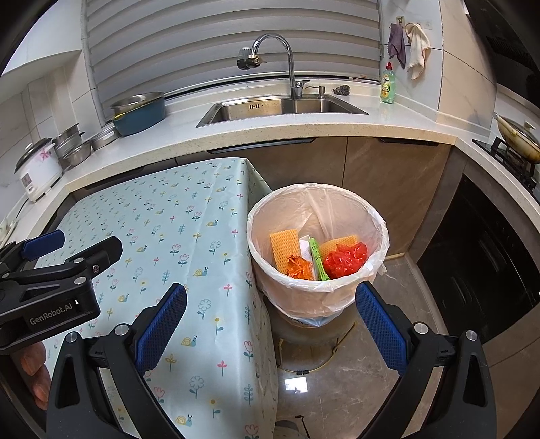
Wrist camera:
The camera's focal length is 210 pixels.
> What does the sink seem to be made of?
Stainless steel
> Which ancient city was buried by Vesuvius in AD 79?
Pompeii was buried by the eruption of Vesuvius in AD 79.
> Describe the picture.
A robot's gripper reaches into a kitchen with a sink, a table with a patterned cloth, and a lined bin holding a few colorful items.
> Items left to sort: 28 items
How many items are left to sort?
There are 28 items left to sort.
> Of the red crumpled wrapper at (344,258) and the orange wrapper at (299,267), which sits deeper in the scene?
orange wrapper
